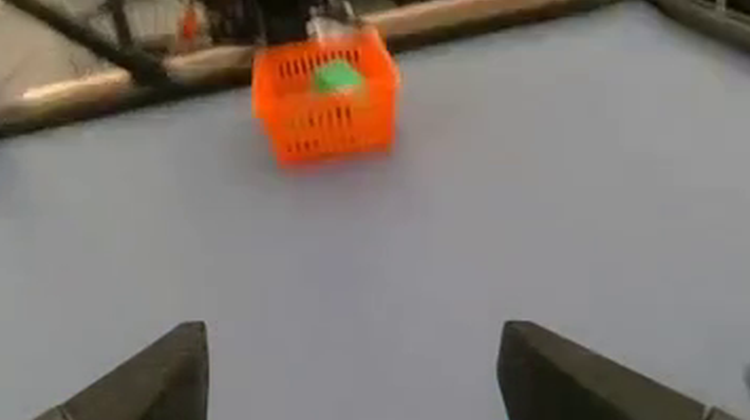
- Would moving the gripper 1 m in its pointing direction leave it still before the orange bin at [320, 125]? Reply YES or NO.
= NO
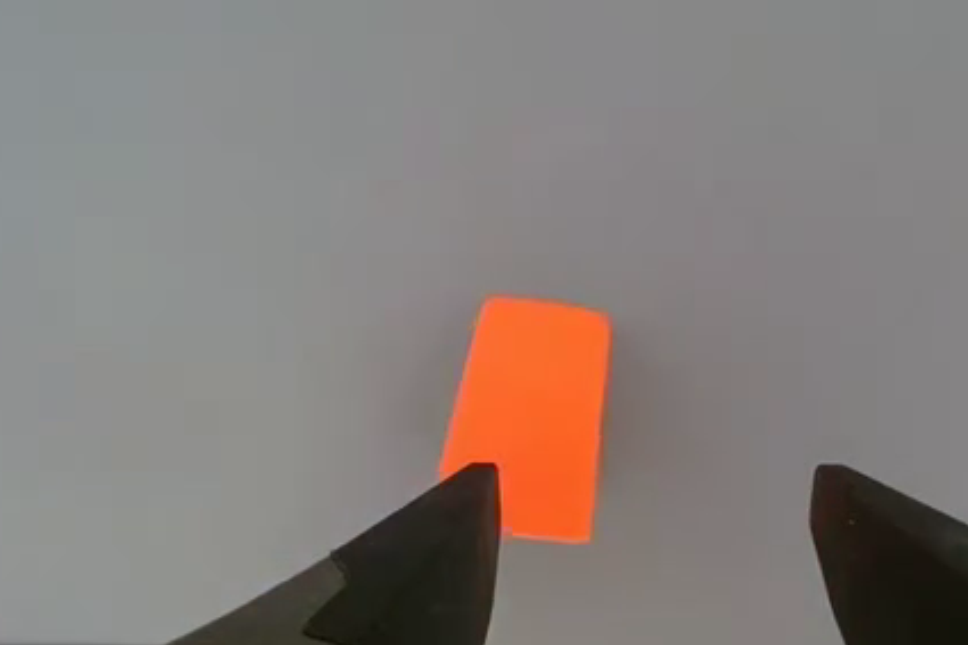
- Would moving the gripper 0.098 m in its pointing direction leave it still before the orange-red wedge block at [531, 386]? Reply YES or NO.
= NO
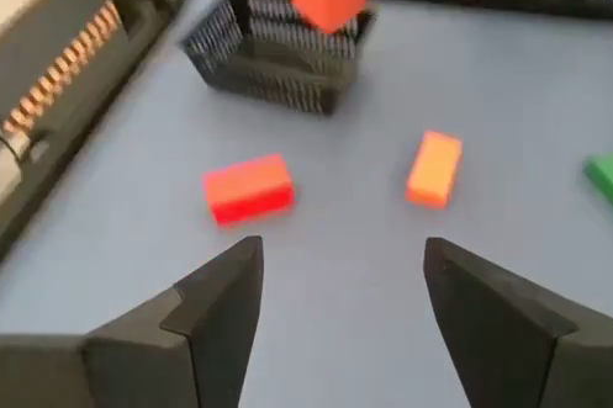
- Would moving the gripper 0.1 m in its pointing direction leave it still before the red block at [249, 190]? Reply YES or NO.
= YES
